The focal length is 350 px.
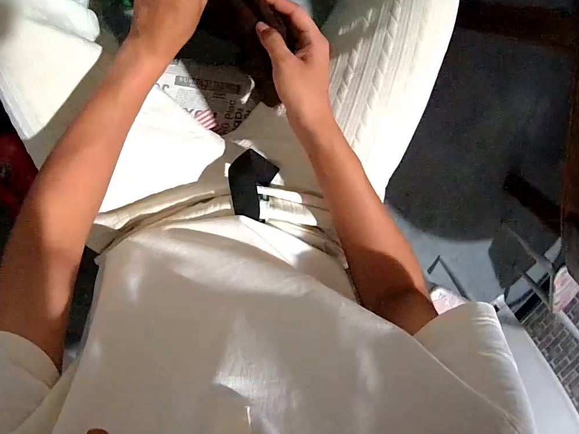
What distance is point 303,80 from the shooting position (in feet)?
1.143

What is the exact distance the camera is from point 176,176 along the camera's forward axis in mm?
448

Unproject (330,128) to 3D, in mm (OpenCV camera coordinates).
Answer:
(46, -93, 371)

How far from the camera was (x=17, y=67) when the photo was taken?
300 mm

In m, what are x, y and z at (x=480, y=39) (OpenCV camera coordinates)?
(0.711, -0.571, 0.999)

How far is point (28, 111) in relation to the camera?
326 millimetres

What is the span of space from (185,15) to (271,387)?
14.24 inches

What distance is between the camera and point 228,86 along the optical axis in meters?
0.521

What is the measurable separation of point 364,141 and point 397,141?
0.065m

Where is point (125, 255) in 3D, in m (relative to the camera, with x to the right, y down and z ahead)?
(-0.182, 0.048, 0.368)

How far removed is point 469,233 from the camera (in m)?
1.461

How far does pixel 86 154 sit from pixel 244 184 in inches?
7.28

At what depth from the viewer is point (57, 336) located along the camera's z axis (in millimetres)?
239

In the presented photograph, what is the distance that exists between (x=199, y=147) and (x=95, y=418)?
353 mm

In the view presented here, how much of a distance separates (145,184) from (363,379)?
1.172 ft

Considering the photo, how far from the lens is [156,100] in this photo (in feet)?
1.388

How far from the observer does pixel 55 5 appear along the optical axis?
1.035ft
